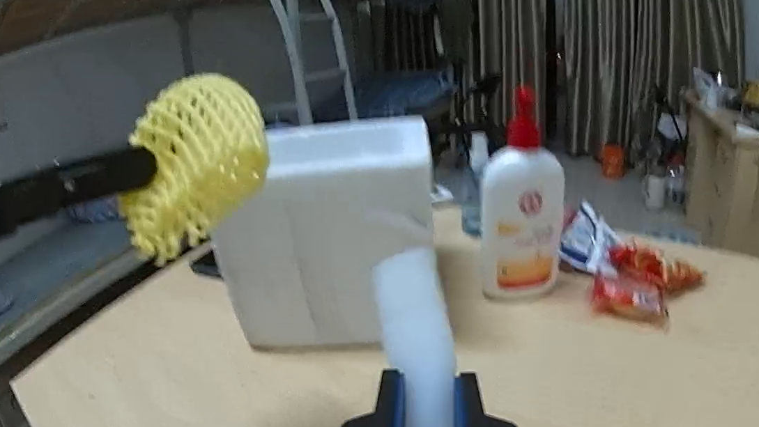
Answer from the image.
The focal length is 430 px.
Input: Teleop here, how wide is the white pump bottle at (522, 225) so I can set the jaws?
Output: roughly 7.7 cm
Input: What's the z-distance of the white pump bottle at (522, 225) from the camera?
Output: roughly 36.7 cm
